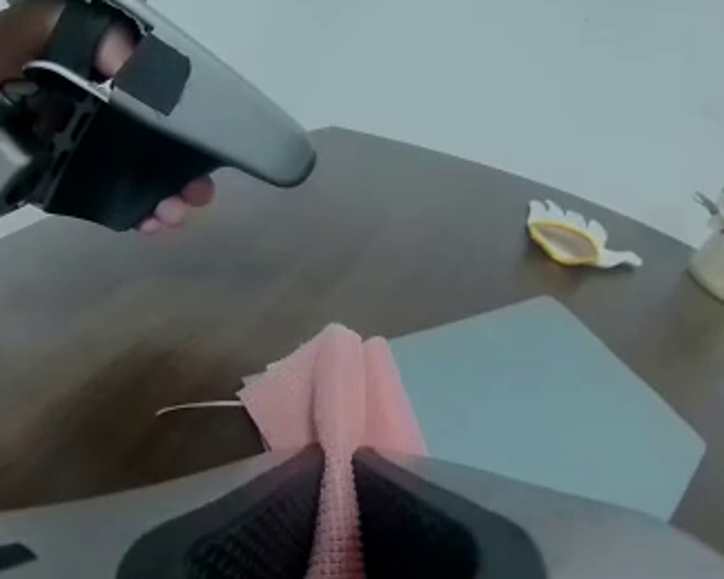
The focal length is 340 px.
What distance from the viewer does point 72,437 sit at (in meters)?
0.11

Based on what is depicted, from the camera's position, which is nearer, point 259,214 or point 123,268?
point 123,268

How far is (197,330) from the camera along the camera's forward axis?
0.593ft

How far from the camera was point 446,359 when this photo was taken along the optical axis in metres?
0.18

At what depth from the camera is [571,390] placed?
0.17 metres

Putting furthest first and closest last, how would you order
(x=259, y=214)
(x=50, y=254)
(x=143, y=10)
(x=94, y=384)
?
(x=259, y=214) → (x=50, y=254) → (x=94, y=384) → (x=143, y=10)

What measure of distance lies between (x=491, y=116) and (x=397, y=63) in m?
0.22

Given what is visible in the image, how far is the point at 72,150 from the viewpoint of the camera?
0.10m

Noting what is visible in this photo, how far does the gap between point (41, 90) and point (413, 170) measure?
1.648 feet

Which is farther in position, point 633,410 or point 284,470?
point 633,410

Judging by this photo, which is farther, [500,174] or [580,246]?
[500,174]

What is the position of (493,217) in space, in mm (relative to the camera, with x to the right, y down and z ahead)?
(167, -91, 412)

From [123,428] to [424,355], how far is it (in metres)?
0.15

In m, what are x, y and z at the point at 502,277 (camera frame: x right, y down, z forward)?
(0.125, -0.010, 0.292)

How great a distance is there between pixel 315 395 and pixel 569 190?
0.71 meters

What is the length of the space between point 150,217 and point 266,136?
70mm

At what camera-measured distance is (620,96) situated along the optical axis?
506mm

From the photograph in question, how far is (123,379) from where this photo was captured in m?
0.14

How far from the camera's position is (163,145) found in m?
0.11

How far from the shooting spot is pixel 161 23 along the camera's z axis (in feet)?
0.25

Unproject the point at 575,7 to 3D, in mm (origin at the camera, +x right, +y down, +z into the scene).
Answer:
(405, -512, 457)

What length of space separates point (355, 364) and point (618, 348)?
233mm

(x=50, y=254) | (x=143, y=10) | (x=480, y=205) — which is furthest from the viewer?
(x=480, y=205)
